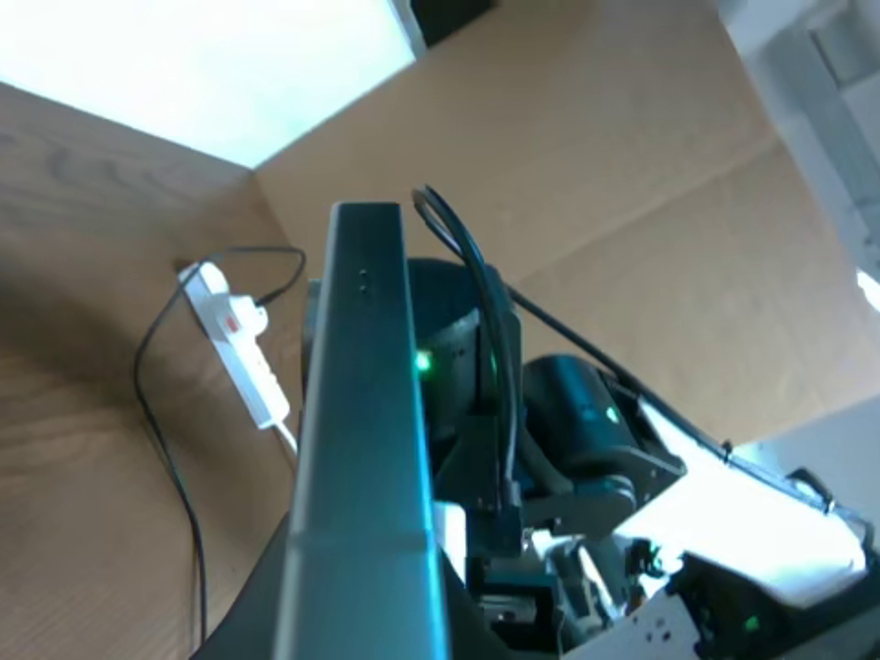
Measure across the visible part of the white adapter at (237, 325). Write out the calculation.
Actual span ≈ 20.3 cm
Endpoints: (204, 263), (286, 414)
Span in the image = sqrt((286 - 204)^2 + (414 - 263)^2) = 172 px
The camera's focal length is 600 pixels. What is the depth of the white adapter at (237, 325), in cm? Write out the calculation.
Depth = focal length * actual span / span in the image = 600 * 20.3 / 172 = 70.8 cm
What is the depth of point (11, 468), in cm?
38.3
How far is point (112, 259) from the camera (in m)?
0.59
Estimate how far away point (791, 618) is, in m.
0.37
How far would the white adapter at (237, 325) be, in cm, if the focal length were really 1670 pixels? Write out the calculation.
Depth = focal length * actual span / span in the image = 1670 * 20.3 / 172 = 197.1 cm
